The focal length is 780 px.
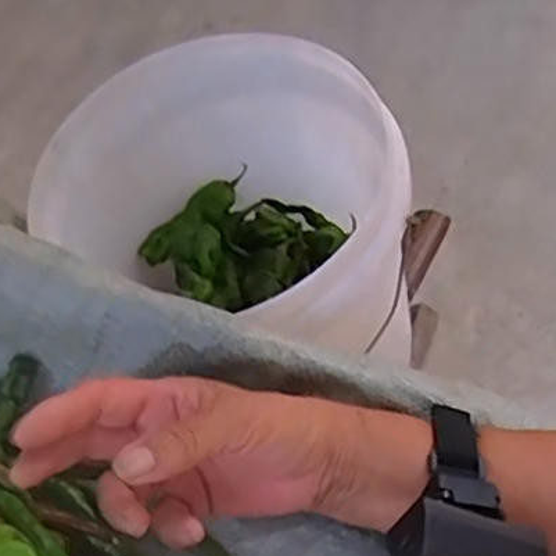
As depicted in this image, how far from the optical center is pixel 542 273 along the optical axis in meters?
1.017

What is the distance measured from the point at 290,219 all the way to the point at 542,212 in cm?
50.2

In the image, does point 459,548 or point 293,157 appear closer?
point 459,548

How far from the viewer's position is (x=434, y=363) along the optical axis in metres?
0.955

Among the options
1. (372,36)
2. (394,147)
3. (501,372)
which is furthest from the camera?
(372,36)

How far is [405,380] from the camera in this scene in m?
0.428

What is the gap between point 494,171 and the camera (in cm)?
111.8

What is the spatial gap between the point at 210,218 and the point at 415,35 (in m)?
0.715

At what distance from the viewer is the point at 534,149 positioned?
117.7 centimetres

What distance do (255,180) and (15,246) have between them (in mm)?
327

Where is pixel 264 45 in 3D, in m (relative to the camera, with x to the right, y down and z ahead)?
(-0.008, -0.171, 0.611)

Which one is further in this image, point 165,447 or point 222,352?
point 222,352

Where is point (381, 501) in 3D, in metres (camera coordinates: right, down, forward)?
(0.053, 0.114, 0.385)

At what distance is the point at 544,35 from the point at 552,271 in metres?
0.445

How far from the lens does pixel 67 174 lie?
0.607m

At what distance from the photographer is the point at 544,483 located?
372 mm

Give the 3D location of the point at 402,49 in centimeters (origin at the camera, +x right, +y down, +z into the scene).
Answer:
(19.9, -35.5, 126.6)

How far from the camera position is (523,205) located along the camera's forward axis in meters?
1.080

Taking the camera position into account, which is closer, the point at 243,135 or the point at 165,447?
the point at 165,447

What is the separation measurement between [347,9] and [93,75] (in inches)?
16.33

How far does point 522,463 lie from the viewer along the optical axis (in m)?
0.374

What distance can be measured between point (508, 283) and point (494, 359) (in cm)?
13.0

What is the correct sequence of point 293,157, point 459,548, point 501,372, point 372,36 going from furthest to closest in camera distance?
point 372,36 → point 501,372 → point 293,157 → point 459,548
